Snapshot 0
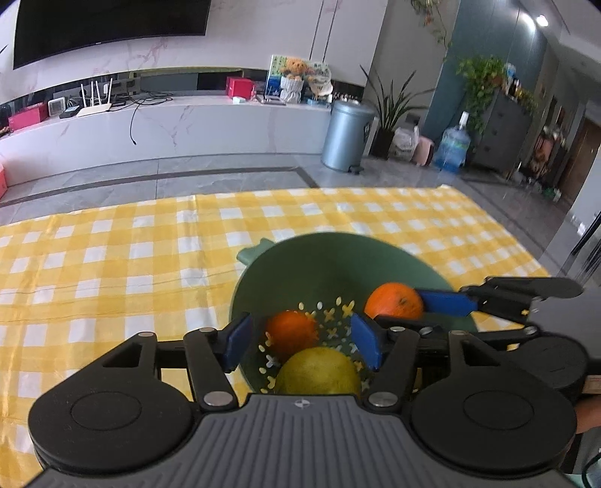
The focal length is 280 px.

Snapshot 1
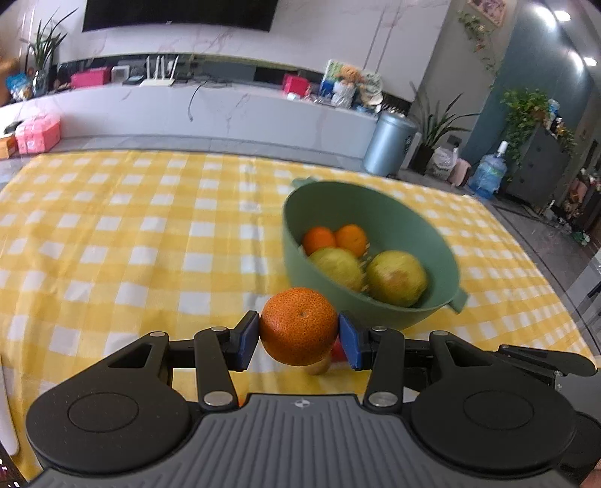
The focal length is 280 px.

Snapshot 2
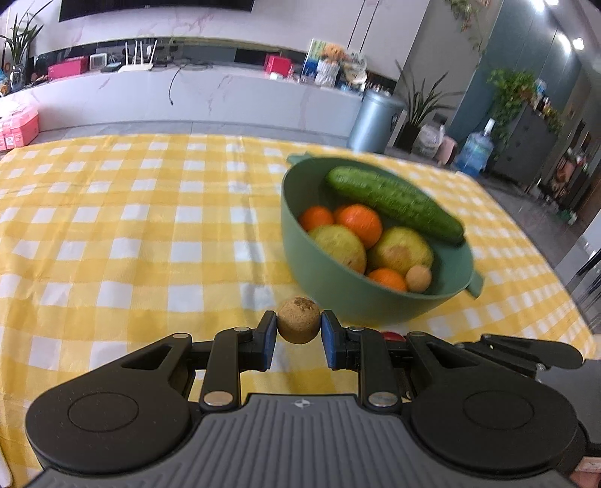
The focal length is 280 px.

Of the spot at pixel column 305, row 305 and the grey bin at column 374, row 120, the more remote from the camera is the grey bin at column 374, row 120.
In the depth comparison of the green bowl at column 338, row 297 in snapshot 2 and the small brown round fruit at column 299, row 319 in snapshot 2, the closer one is the small brown round fruit.
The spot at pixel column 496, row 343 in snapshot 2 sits 6 in from the camera.
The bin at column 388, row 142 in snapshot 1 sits 60 in from the camera.
